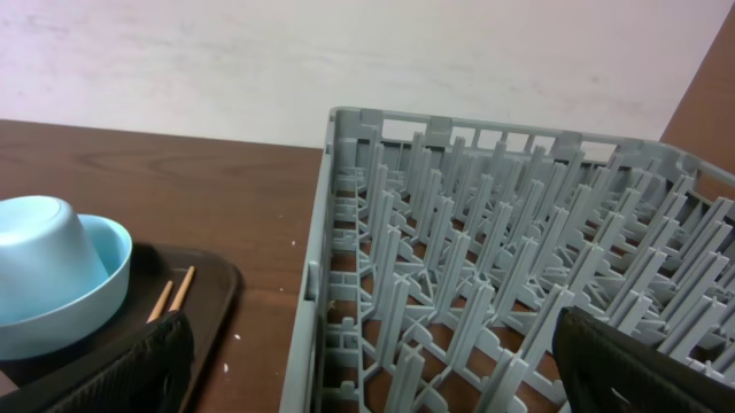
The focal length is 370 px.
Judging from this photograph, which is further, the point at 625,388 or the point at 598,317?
the point at 598,317

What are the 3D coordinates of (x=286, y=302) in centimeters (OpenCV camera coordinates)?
(-6.7, 8.4, 32.2)

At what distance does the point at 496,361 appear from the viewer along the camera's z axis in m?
0.287

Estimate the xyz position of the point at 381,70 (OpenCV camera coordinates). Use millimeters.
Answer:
(26, -199, 551)

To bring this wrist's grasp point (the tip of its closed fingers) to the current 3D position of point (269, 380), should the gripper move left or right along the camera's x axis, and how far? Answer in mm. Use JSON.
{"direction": "left", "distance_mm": 66}

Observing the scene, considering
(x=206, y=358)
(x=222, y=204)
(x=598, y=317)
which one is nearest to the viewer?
(x=206, y=358)

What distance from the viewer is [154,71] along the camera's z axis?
542mm

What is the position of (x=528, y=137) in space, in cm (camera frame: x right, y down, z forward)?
(22.1, -9.1, 49.8)

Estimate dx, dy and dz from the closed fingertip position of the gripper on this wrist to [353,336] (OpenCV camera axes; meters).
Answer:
(-0.008, 0.064, 0.183)

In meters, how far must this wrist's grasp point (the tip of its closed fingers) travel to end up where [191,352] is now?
0.045

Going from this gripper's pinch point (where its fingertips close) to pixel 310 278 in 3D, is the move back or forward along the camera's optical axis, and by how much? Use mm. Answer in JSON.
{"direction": "forward", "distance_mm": 118}

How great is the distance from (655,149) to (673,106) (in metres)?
0.146

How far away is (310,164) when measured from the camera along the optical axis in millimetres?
560

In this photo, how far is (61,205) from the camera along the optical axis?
251mm

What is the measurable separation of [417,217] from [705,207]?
362mm

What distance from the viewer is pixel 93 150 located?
51.3cm

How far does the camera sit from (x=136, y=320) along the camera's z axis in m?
0.282

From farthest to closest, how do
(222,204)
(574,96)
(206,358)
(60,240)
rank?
1. (574,96)
2. (222,204)
3. (206,358)
4. (60,240)

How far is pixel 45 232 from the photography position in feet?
0.753

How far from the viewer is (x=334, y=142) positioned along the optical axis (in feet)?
1.419

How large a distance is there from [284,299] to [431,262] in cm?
14.0

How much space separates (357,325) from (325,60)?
1.313 ft

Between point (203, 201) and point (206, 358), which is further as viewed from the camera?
point (203, 201)

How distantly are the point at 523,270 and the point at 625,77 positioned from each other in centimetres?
46.3

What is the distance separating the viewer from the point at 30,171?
45.1cm

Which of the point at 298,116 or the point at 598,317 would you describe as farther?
the point at 298,116

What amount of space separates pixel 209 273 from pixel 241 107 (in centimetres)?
32.2
